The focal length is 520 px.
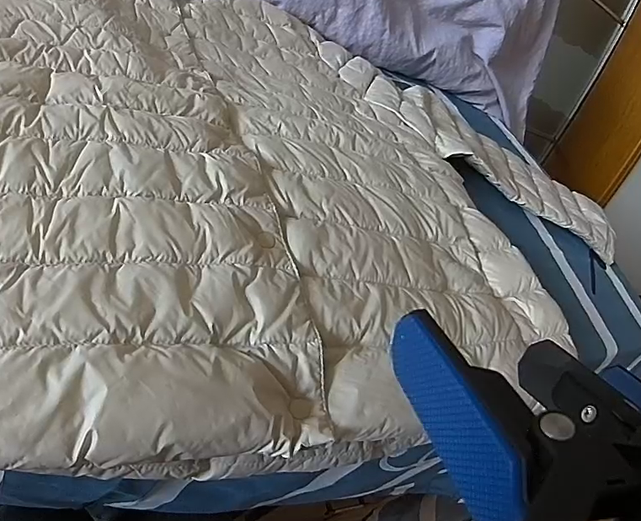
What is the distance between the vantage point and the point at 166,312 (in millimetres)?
225

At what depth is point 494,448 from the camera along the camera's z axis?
0.081m

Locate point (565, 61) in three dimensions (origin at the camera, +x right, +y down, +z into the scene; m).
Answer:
(0.857, -0.597, 1.509)

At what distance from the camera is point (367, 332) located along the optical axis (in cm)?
28.6

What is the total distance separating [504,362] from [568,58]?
1.544 m

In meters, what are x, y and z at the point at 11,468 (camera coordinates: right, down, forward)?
(-0.112, 0.087, 0.165)

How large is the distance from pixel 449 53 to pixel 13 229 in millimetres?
692

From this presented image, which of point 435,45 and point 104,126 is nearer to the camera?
point 104,126

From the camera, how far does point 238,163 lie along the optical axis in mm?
322

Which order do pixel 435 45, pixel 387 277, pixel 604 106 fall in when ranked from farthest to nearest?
pixel 604 106 > pixel 435 45 > pixel 387 277

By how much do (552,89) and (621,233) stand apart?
0.586 meters

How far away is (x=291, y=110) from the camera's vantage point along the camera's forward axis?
428mm

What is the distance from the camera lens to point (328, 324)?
0.273m

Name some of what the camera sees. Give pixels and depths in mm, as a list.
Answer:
- cream quilted puffer jacket (112,196): 255 mm

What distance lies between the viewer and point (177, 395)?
0.200 meters

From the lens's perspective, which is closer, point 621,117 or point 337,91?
point 337,91

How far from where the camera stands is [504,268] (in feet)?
1.354

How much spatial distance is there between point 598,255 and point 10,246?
0.659m
